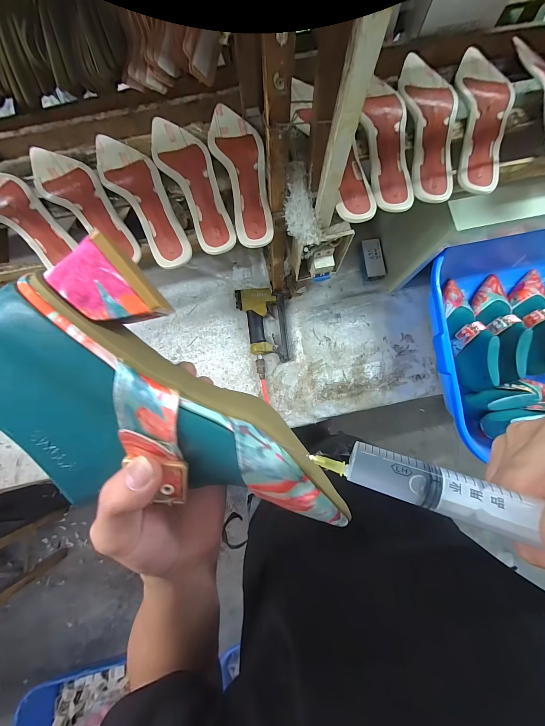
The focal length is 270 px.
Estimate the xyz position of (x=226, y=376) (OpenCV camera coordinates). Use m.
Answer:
(-0.122, 0.037, 0.721)

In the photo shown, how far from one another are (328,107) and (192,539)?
1.410 ft

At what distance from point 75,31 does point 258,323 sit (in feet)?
1.86

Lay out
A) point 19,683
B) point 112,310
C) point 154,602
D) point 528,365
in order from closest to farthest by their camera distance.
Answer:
1. point 112,310
2. point 154,602
3. point 528,365
4. point 19,683

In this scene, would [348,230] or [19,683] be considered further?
[19,683]

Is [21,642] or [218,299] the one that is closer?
[218,299]

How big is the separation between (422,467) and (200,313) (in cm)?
68.4

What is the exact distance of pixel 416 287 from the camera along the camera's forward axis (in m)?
0.71

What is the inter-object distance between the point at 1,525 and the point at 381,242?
154.9 centimetres

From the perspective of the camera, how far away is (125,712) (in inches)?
9.42

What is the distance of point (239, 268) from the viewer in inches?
29.11

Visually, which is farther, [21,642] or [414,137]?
[21,642]

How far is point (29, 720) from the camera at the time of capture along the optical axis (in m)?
1.00

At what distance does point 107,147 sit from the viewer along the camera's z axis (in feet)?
1.49

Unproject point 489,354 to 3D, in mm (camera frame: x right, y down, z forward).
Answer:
(471, -18, 595)

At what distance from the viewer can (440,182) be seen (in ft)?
1.32

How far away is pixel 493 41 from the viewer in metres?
0.44

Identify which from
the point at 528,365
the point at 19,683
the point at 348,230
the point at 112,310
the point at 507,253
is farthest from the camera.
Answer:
the point at 19,683

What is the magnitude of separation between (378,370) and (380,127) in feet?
1.61

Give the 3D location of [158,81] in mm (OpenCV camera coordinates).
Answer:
(-190, -469, 457)

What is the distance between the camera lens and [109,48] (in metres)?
0.44

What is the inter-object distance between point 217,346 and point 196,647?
22.48 inches

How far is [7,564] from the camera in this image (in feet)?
3.77
